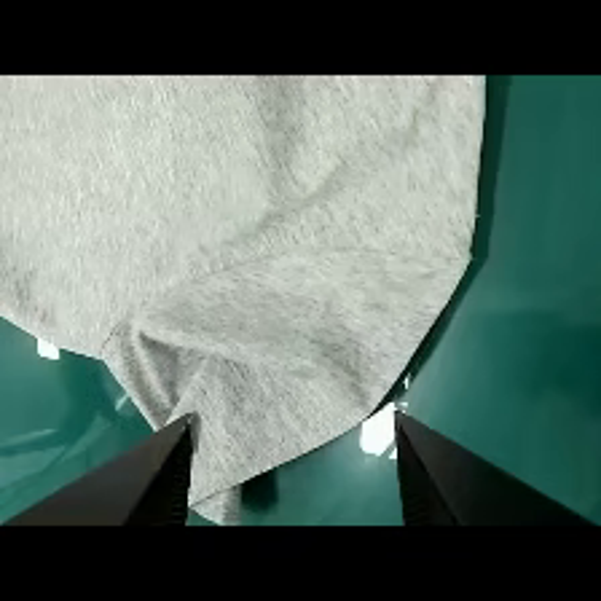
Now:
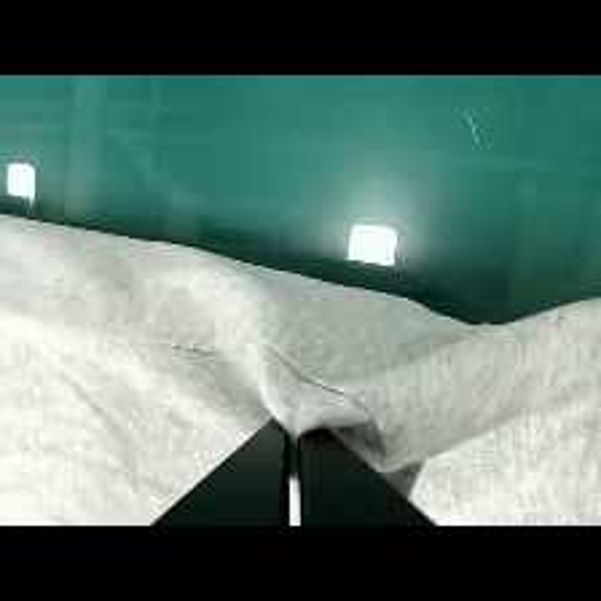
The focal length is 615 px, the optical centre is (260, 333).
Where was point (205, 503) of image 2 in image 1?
on the gripper
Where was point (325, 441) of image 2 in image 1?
on the gripper
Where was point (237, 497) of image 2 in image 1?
on the gripper
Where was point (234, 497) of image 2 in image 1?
on the gripper
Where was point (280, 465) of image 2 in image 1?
on the gripper
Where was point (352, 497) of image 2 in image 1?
on the gripper
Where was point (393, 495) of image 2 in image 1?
on the gripper
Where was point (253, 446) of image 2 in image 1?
on the gripper
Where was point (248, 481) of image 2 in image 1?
on the gripper
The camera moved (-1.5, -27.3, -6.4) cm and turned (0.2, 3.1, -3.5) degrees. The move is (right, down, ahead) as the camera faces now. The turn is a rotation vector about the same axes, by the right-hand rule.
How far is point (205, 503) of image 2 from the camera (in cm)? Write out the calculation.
Match in image 1: it moves with the camera, so can't triangulate
Depth by eye: about 11.1 cm
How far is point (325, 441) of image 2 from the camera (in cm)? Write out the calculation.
Match in image 1: it moves with the camera, so can't triangulate
Depth by eye: about 14.4 cm
